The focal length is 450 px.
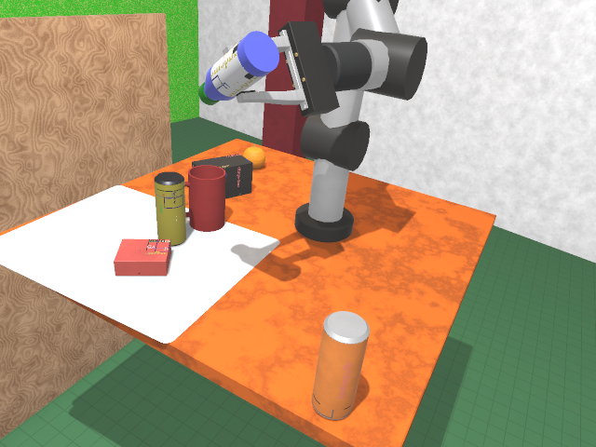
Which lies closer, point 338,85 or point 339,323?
point 339,323

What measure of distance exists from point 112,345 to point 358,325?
1404 millimetres

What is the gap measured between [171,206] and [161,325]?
23.2cm

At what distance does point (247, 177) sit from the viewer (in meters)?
1.064

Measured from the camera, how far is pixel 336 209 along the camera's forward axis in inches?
36.28

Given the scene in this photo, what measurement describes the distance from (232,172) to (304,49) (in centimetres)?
46.6

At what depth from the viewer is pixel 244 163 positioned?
3.432 feet

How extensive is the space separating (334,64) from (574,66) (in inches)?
90.16

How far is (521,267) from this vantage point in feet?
8.131

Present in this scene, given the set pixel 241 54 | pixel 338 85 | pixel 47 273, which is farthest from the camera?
pixel 47 273

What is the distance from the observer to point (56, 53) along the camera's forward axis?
1.131 m

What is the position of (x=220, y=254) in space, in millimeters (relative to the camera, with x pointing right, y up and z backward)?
(-146, -59, -852)

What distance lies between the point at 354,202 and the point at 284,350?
52.9 cm

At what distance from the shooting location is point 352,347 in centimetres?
49.8

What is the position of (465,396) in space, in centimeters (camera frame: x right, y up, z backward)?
(61.2, -63.3, -166.3)

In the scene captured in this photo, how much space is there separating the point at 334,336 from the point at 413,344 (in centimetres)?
24.2

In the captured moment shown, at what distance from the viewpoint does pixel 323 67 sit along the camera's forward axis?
24.64 inches

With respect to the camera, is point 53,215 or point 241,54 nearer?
point 241,54

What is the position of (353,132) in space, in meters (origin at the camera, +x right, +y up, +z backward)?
(0.100, 0.164, -0.821)

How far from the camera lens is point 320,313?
28.86 inches

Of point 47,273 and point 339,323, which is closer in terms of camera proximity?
point 339,323

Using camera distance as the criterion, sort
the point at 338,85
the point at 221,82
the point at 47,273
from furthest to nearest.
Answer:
the point at 47,273 → the point at 338,85 → the point at 221,82

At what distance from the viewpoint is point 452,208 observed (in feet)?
3.697
